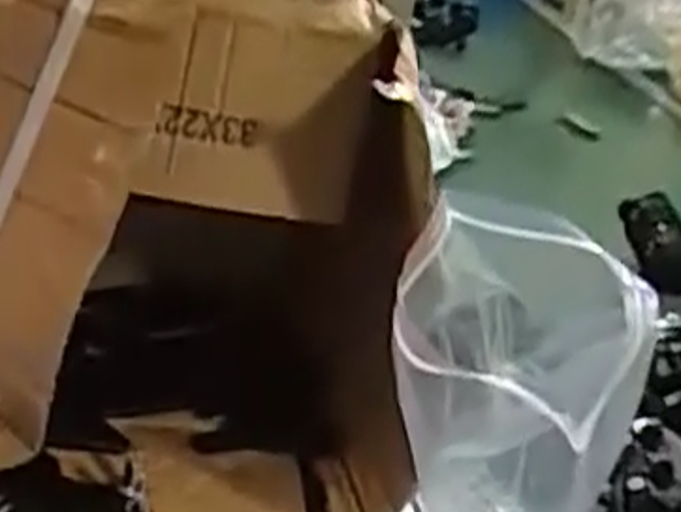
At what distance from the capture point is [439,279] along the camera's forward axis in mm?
651

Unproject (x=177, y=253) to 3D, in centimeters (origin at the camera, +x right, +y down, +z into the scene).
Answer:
(-11.2, -0.2, 85.1)

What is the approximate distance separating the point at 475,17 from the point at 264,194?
1526 mm

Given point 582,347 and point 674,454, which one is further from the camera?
point 674,454

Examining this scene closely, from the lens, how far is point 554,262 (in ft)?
2.08

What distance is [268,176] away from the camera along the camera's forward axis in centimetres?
71.7

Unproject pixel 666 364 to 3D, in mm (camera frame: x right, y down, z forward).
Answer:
(258, 86, 1007)

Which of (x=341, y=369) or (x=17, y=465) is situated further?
(x=341, y=369)

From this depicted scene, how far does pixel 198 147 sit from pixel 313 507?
22.7 cm

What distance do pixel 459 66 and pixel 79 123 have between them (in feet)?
4.92

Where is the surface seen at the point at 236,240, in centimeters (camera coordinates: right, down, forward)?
(-7.1, -1.1, 84.0)

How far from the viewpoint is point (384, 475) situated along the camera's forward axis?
29.73 inches

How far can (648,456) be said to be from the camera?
817mm

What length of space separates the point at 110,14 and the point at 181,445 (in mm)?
282

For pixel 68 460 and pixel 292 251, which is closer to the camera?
pixel 68 460

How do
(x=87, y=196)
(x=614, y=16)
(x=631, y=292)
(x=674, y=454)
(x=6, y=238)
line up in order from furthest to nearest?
(x=614, y=16) → (x=674, y=454) → (x=6, y=238) → (x=87, y=196) → (x=631, y=292)

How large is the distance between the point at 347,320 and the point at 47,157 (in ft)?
0.85

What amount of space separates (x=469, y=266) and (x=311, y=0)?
0.707 feet

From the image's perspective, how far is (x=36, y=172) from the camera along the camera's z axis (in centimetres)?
69.7

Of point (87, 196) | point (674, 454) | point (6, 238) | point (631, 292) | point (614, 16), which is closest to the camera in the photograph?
point (631, 292)

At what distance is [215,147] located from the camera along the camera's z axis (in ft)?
2.39

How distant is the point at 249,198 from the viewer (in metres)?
0.73

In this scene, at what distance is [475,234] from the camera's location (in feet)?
2.11
